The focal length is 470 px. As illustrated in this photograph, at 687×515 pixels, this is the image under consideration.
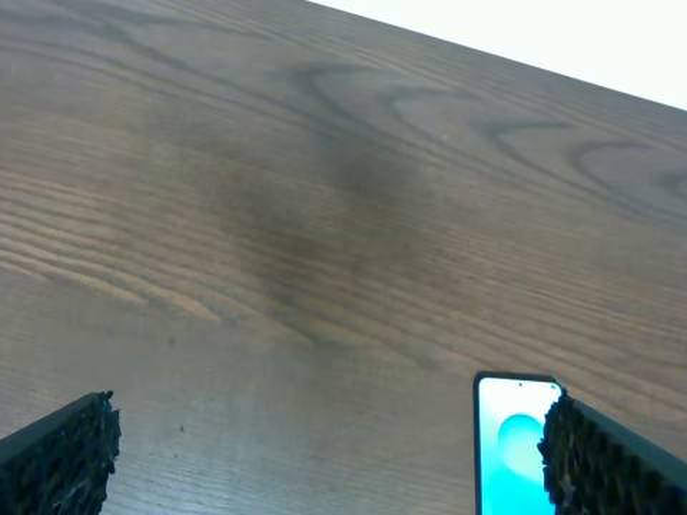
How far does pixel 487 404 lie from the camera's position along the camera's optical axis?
1.225 feet

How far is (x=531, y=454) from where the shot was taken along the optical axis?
365 mm

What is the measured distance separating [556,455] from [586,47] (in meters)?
0.513

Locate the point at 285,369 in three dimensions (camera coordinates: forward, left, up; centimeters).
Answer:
(36.1, 4.5, -8.7)

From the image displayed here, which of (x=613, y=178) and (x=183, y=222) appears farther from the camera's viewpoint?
(x=613, y=178)

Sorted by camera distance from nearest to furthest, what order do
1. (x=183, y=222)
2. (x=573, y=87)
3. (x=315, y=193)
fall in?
1. (x=183, y=222)
2. (x=315, y=193)
3. (x=573, y=87)

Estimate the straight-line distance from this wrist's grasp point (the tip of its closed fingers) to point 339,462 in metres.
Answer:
0.278

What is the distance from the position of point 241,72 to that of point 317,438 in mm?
340

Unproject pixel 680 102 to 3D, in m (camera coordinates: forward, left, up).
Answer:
(0.530, -0.382, 0.176)

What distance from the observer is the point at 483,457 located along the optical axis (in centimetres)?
35.9

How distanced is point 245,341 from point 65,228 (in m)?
0.173

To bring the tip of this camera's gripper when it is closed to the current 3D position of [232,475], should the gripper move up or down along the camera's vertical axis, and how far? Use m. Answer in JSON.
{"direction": "down", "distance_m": 0.123}

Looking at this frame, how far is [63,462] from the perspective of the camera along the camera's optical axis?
0.081 m

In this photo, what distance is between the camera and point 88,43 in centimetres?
42.9

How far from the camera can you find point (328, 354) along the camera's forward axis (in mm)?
371

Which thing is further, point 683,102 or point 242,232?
point 683,102

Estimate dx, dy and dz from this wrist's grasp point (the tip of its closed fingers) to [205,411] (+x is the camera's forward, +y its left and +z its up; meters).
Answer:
(0.246, 0.100, -0.080)

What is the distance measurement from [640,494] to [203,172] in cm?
39.0

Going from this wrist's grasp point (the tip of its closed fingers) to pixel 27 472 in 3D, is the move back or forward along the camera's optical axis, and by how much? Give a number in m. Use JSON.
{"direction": "back", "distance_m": 0.023}

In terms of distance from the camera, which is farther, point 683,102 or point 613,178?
point 683,102

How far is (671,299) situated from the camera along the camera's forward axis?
444mm

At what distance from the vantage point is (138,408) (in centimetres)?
33.4

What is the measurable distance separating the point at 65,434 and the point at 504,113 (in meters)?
0.493

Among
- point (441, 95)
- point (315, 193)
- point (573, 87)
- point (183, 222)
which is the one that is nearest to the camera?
point (183, 222)

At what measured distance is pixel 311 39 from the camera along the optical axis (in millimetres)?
475

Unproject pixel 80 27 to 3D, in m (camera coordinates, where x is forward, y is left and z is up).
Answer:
(0.434, 0.250, 0.219)

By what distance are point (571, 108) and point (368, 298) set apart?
31.9 cm
